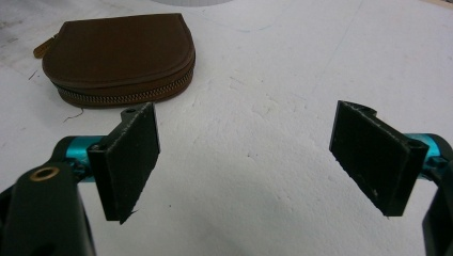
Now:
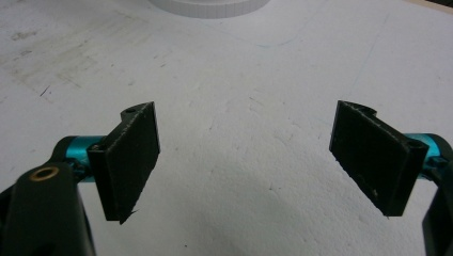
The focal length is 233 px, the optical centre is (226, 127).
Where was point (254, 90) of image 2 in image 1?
[235, 70]
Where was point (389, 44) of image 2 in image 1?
[362, 27]
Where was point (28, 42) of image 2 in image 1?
[14, 30]
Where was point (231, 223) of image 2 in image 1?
[211, 185]
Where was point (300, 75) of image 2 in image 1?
[278, 56]
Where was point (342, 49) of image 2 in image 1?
[318, 33]
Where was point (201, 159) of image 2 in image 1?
[184, 131]
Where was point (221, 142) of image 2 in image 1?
[203, 116]
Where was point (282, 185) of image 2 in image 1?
[259, 151]
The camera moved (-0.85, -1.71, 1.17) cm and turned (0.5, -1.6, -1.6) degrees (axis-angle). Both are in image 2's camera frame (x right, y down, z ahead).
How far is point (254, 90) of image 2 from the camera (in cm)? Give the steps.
Same point in image 1: (235, 70)
Lens distortion: small
With the camera's turn undone = (235, 70) rotated by (-0.5, 1.6, 1.6) degrees = (243, 72)
Disparity in y = 72 - 90 = -18 px
Pixels from centre = 72 - 127 = -55 px
Depth = (focal length * move down - pixels from centre * move ahead) / disparity = (233 * (-1.71) - (-55) * 1.17) / (-18) = (-398.43 - (-64.35)) / (-18) = -334.08 / (-18) = 18.6 cm
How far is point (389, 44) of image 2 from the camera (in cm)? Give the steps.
Same point in image 1: (362, 27)
Lens distortion: small
With the camera's turn undone = (362, 27) rotated by (-0.5, 1.6, 1.6) degrees = (373, 32)
Disparity in x = 373 - 389 = -16 px
Pixels from centre = 373 - 226 = 147 px
Depth = (focal length * move right - pixels from centre * move ahead) / disparity = (233 * (-0.85) - 147 * 1.17) / (-16) = (-198.05 - 171.99) / (-16) = -370.04 / (-16) = 23.1 cm
